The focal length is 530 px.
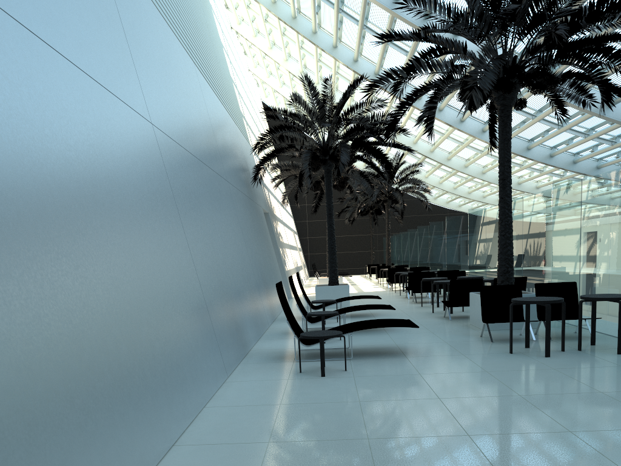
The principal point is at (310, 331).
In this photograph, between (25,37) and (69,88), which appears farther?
(69,88)

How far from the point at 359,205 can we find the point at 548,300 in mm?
23035

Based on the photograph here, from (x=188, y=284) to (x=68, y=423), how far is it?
3.41 m

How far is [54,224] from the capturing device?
3.41m

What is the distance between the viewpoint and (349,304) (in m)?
15.5

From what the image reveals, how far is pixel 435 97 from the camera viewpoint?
29.1ft

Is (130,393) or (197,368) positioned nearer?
(130,393)

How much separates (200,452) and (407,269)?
2093 centimetres

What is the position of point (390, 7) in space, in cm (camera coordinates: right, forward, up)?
(222, 1471, 901)

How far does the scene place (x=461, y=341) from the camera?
8.75 meters

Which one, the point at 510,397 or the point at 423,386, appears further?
the point at 423,386

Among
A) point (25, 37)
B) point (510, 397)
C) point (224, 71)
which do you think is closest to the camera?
point (25, 37)

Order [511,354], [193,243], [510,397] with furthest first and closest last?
[511,354] → [193,243] → [510,397]

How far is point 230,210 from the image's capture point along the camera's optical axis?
10.7 metres

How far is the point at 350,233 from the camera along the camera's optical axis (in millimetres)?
40023

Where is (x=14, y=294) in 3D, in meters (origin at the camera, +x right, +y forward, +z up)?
(-1.56, 2.79, 0.19)

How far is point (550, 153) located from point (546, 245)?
1201 centimetres

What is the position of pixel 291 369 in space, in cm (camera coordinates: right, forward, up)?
(-26, 723, -52)

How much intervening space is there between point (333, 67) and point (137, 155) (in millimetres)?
19842

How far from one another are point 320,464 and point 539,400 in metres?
2.57

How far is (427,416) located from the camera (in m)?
4.87

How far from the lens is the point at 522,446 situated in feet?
13.2

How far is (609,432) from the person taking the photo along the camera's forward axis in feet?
13.9
